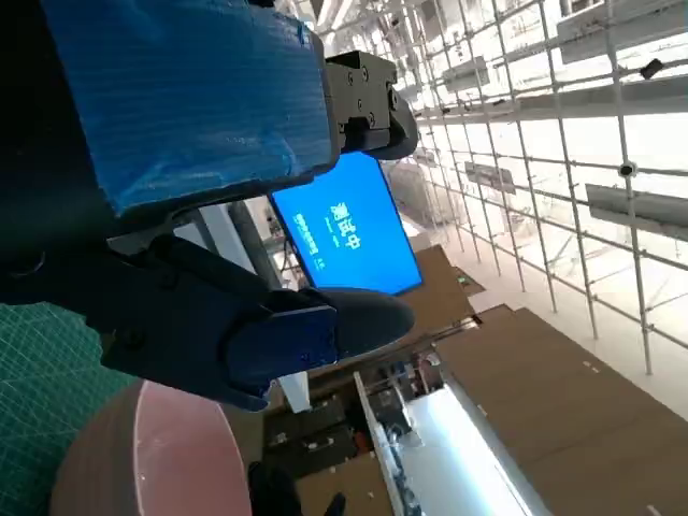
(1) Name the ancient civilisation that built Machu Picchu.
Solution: The Inca civilisation built Machu Picchu in the 15th century.
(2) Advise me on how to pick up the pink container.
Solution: Grip it gently by its rim with one finger inside and one outside, keeping it upright.
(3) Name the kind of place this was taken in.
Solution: A large indoor workspace or lab
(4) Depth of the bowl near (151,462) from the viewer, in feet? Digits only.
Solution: 1.1
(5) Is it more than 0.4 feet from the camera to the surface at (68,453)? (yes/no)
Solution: yes
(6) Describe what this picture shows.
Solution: A robot gripper with blue tape on it is seen close up above a pink container and a green mat, with a lit blue screen, brown panels and a white ceiling grid in the background.
